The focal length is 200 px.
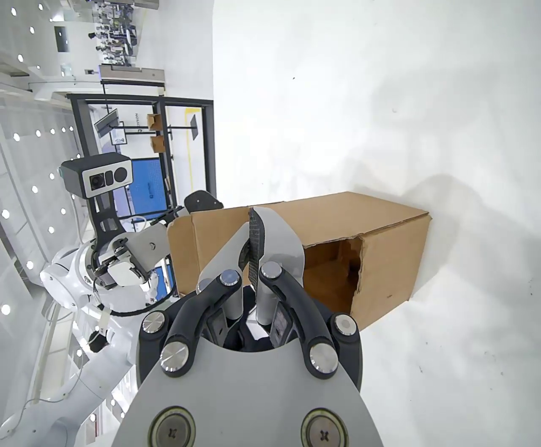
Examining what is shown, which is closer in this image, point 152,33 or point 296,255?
point 296,255

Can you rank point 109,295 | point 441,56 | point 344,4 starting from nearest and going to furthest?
point 441,56, point 344,4, point 109,295

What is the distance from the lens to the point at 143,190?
4.15m

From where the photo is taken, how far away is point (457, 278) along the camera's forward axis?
0.464ft

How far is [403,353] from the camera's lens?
0.19 meters

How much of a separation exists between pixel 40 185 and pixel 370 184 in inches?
248.88

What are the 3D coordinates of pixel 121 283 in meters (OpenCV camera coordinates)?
(-0.149, 0.068, 0.222)

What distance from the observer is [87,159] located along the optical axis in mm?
212

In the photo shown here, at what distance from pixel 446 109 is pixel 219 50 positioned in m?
0.42

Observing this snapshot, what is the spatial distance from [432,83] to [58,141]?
22.344 ft

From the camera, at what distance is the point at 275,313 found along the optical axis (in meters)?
0.08

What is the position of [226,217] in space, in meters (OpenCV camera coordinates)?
(-0.026, -0.002, 0.164)

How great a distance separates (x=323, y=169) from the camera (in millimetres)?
235

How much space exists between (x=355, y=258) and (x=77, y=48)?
6202 mm

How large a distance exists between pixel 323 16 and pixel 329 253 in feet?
0.81

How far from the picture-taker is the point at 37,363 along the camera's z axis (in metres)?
3.29

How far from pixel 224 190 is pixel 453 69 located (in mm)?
464

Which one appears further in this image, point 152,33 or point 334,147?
point 152,33

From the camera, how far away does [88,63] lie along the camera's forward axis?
3.93 m

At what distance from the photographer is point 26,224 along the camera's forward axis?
12.889 feet

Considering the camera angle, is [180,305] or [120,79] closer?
[180,305]

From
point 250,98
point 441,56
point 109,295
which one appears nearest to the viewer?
point 441,56

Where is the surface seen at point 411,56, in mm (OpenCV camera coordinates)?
(115, -123, 138)
